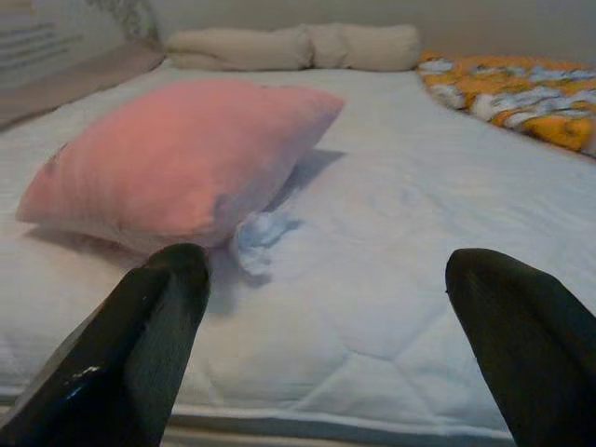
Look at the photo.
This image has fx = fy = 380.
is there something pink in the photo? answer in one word yes
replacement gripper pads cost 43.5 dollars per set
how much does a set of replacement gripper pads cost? a set costs 43.5 dollars.
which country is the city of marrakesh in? marrakesh is in morocco.
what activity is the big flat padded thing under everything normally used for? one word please sleeping
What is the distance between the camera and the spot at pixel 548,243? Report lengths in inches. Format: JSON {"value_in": 17.2}
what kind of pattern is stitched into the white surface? it has a quilted pattern made of stitched lines.
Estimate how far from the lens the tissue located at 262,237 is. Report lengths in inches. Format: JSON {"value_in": 16.3}
